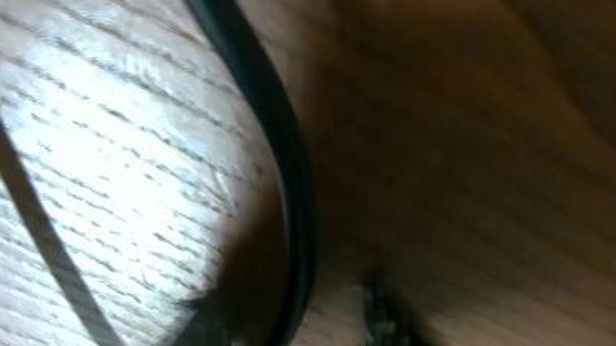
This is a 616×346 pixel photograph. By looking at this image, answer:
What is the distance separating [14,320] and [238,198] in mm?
56

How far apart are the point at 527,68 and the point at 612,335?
60mm

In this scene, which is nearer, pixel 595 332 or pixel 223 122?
pixel 223 122

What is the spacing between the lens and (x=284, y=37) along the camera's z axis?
0.075 meters

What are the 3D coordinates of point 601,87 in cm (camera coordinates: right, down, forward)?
(4.5, -1.3, 7.9)

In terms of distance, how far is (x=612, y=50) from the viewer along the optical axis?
0.076 m

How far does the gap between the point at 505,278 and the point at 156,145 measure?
0.068 metres

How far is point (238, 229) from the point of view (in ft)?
0.296

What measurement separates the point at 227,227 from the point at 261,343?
0.028 metres

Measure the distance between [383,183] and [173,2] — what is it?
45mm

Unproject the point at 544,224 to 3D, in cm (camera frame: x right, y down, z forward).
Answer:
(4.1, 0.9, 9.0)

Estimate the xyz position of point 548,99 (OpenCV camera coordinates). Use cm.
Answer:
(3.8, -1.2, 8.0)

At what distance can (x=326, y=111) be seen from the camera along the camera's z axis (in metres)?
0.080

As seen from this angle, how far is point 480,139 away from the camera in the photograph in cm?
8.3

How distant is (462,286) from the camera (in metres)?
0.096

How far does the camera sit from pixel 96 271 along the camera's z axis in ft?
0.311

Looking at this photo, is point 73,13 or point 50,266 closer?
point 73,13

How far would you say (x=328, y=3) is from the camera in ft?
0.238

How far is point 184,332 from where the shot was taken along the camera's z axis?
0.263 feet

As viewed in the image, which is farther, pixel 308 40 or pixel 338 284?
pixel 338 284

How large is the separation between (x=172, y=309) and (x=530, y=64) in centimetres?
7.8
